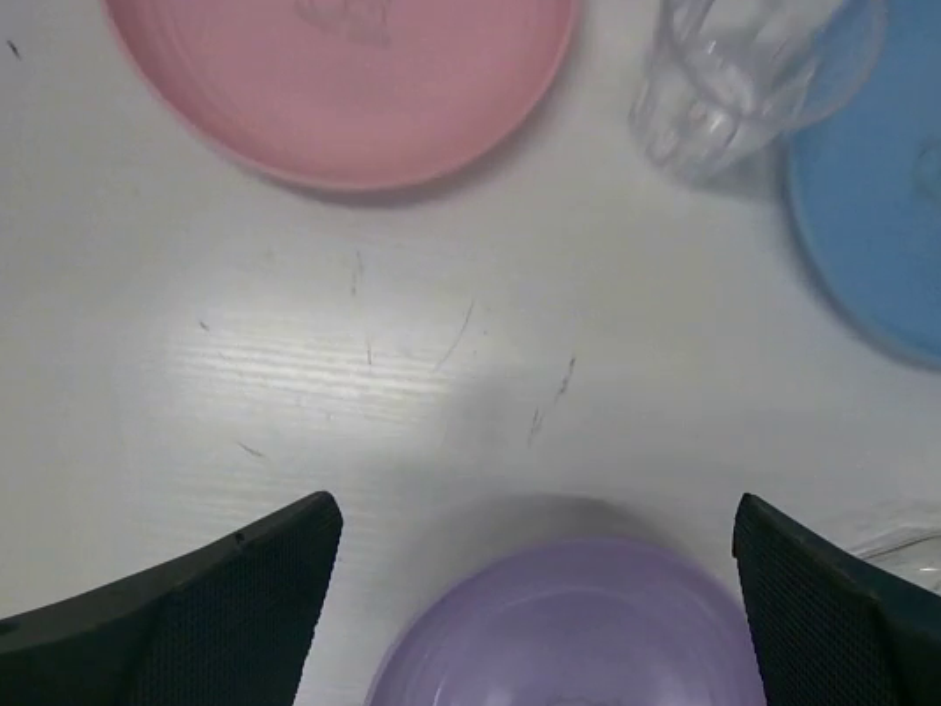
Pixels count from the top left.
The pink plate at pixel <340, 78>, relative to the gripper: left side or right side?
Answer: left
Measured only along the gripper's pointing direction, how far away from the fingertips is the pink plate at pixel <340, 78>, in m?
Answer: 0.230 m
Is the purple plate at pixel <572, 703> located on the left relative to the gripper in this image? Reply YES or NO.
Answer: NO
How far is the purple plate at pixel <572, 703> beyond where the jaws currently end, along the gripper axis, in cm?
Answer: 2.4 cm
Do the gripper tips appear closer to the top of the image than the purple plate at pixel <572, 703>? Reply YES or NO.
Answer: YES
